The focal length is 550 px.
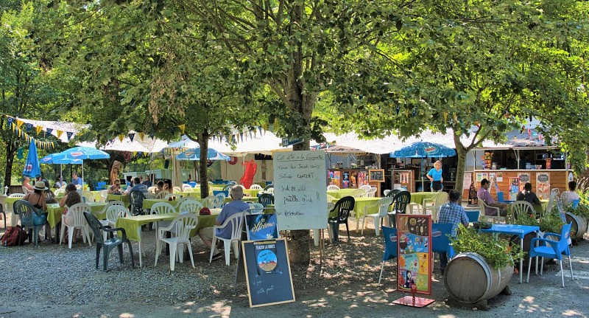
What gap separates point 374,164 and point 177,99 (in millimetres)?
16628

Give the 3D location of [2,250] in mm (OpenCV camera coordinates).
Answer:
(-5817, 1819, 10867)

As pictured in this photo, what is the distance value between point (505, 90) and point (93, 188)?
25.5 m

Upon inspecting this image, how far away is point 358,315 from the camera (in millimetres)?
6094

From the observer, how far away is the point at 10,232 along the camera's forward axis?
37.3ft

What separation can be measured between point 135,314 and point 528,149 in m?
17.2

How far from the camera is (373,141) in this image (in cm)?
1784

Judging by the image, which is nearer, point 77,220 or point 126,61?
point 126,61

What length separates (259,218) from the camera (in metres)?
7.29

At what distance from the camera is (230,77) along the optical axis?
7.18 meters

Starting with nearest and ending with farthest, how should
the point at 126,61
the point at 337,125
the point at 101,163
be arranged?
the point at 126,61 → the point at 337,125 → the point at 101,163

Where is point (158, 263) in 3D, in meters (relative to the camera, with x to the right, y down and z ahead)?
(-2.29, 1.75, 9.20)

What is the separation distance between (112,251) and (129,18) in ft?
14.5

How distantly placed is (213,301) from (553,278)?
4.90 metres

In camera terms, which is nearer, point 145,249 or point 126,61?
point 126,61

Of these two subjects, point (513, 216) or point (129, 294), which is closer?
point (129, 294)

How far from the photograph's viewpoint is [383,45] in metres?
10.7

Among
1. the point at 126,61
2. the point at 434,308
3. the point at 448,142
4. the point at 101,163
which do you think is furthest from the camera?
the point at 101,163

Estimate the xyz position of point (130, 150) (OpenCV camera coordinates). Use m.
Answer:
(-5.67, -0.31, 18.88)

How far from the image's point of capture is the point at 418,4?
8883 millimetres

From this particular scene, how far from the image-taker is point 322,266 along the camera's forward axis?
8648 mm

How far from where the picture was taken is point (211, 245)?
9250mm

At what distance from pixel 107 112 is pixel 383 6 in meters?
6.48
